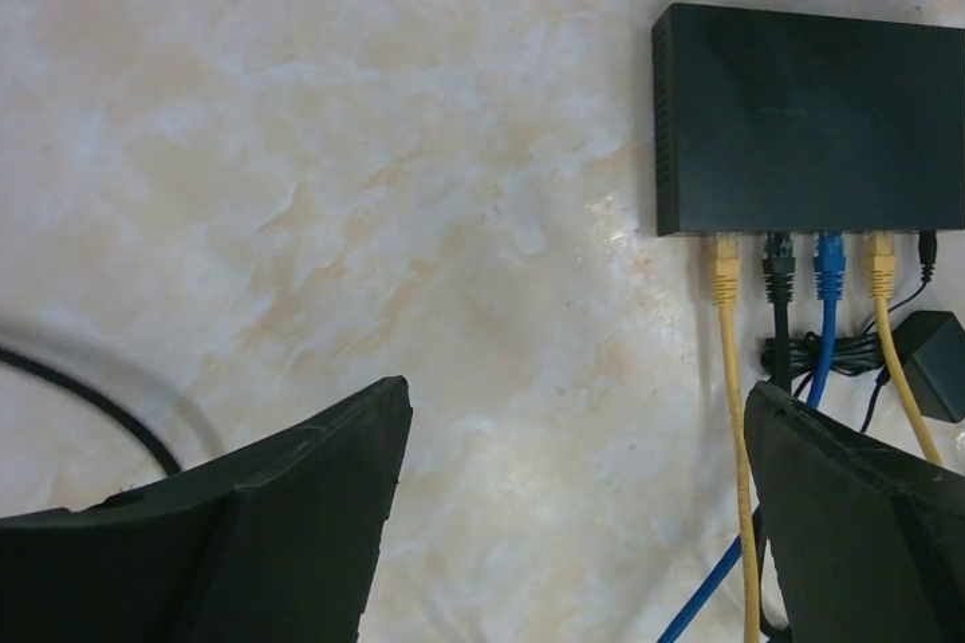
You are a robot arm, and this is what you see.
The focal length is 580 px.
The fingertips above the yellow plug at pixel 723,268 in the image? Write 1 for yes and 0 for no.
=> 0.
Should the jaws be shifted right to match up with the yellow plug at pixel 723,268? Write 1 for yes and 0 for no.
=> 1
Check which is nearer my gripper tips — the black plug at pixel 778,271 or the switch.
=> The black plug.
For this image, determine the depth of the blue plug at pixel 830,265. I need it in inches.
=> 11.1 inches.
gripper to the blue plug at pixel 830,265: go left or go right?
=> Right.
